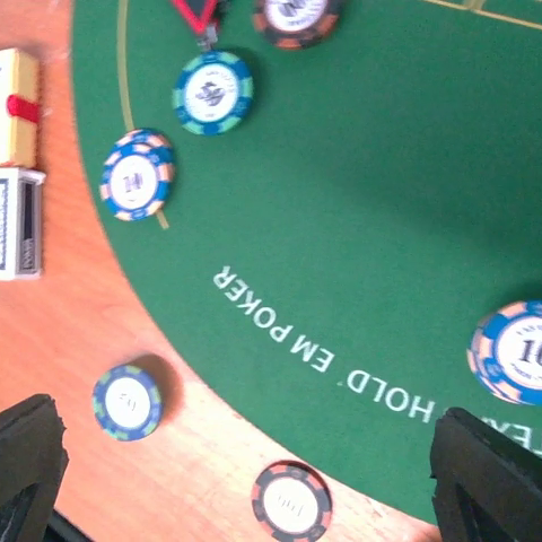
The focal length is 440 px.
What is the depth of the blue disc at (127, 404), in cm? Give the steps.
Actual span ≈ 4.0 cm
Opposite edges: (115, 367), (139, 439)
Span in pixels = √((139 − 115)² + (439 − 367)²) = 76 px
Depth = focal length × actual span ÷ span in pixels = 440 × 4.0 ÷ 76 = 23.2 cm
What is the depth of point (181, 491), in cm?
23.9
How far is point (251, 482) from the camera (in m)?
0.225
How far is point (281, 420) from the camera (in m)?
0.217
